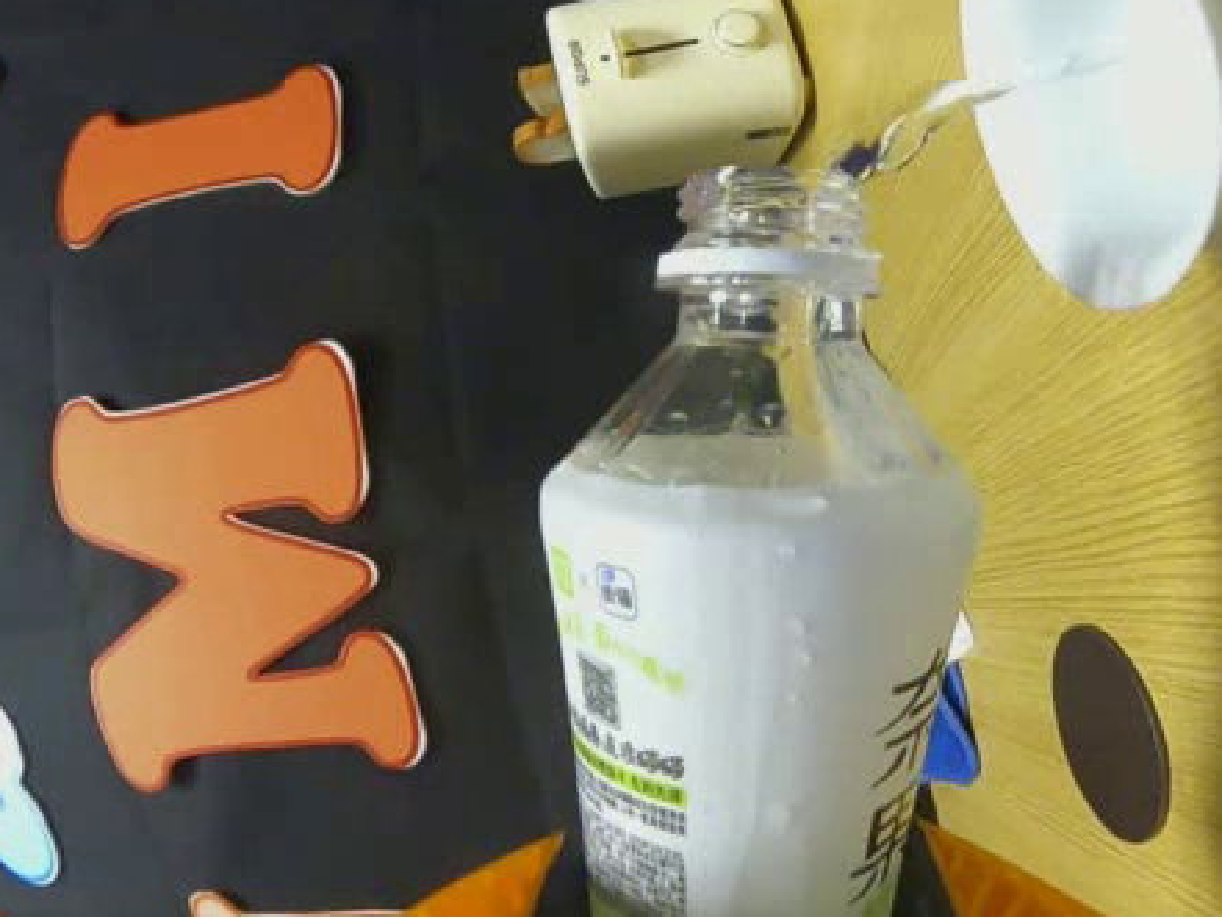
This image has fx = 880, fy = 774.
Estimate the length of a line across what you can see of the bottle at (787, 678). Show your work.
Physical size ≈ 4.6 cm
Opposite edges: (566, 696), (950, 666)
Size in pixels = √((950 − 566)² + (696 − 666)²) = 385 px
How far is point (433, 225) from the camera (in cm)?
63.7
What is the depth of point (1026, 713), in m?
0.364
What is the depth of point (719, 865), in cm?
9.9
